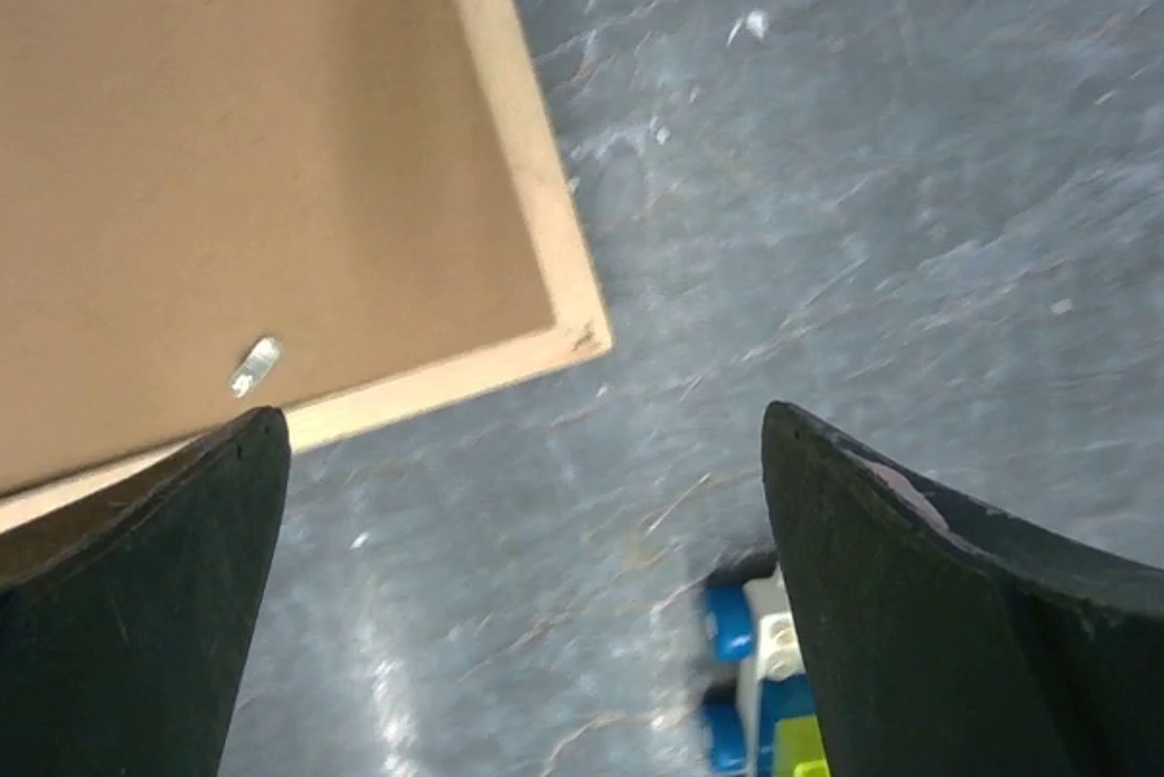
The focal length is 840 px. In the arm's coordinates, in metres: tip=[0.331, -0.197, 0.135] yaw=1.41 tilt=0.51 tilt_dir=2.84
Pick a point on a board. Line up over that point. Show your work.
Board: pixel (124, 116)
Spot straight below the gripper: (494, 236)
Offset right in the image ≈ -0.105 m
Offset up in the image ≈ 0.040 m
Image right, in the arm's axes = (cos(yaw), sin(yaw)) = (cos(1.41), sin(1.41)) = (0.160, 0.987)
Image up, in the arm's axes = (-sin(yaw), cos(yaw)) = (-0.987, 0.160)
Move = offset right × image right + offset up × image up = -0.105 × (0.160, 0.987) + 0.040 × (-0.987, 0.160) = (-0.056, -0.097) m
Target = tip + move = (0.331, -0.197) + (-0.056, -0.097) = (0.275, -0.294) m
Distance to move = √((-0.056)² + (-0.097)²) = 0.112 m
Lined up to begin with (within 0.02 m)? 0.112 ≥ 0.02, so no
